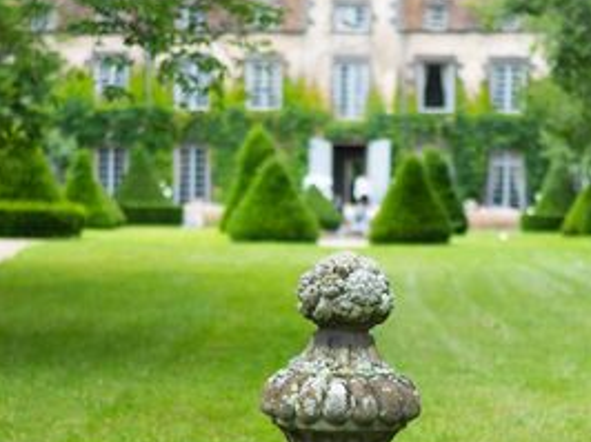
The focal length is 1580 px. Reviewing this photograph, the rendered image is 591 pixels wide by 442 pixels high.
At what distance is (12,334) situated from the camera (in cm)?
1424

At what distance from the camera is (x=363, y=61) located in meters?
51.4

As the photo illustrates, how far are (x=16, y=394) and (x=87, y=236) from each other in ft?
85.2

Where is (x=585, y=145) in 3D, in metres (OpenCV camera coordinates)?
(6.77, -1.76, 36.71)

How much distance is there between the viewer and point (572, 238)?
39113mm

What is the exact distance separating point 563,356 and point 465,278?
32.9ft

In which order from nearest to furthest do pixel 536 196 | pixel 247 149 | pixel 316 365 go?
1. pixel 316 365
2. pixel 247 149
3. pixel 536 196

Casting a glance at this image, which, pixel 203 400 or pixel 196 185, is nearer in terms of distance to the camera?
pixel 203 400

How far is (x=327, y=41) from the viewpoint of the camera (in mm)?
51304

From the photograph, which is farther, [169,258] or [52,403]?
[169,258]

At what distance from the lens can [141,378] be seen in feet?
36.3

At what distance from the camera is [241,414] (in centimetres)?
935

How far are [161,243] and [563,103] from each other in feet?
37.6

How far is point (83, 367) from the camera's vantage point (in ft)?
38.4

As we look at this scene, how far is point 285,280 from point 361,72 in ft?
99.3

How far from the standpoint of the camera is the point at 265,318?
15860 mm

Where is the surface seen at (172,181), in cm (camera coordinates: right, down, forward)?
(-394, -127, 5071)

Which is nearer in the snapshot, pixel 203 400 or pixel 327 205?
pixel 203 400

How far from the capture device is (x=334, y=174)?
52514mm

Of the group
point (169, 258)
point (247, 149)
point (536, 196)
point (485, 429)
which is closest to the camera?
point (485, 429)

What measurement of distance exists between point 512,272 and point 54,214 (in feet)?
43.6

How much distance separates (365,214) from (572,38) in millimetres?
13978

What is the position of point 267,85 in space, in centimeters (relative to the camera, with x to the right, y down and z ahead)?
(-89, -436, 5118)
